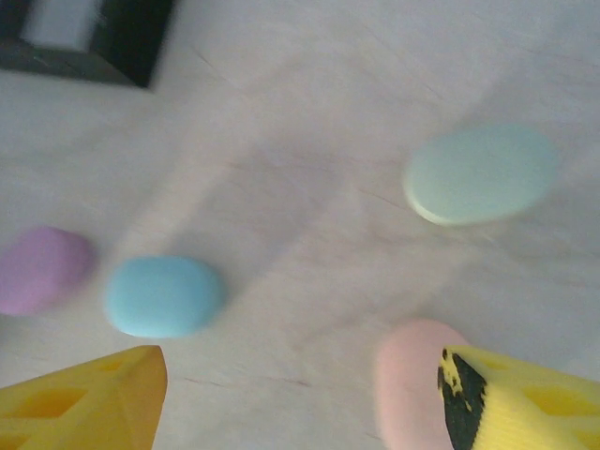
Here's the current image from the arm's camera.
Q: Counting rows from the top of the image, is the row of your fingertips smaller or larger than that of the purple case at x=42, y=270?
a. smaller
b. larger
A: b
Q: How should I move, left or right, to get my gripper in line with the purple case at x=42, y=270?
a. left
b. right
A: a
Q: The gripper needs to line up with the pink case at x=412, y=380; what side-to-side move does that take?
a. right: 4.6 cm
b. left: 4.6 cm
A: a
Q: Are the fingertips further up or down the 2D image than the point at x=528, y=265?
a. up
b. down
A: b
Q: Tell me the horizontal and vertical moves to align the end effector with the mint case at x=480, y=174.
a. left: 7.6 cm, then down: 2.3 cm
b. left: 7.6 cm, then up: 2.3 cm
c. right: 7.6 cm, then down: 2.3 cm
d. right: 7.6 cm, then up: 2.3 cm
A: d
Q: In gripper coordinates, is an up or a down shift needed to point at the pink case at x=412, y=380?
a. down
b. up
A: a
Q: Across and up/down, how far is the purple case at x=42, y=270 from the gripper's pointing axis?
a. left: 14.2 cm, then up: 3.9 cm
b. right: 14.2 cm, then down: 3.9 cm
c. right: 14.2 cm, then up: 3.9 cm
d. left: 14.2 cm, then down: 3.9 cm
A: d
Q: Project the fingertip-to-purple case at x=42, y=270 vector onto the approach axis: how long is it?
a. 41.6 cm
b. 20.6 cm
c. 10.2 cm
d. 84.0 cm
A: c
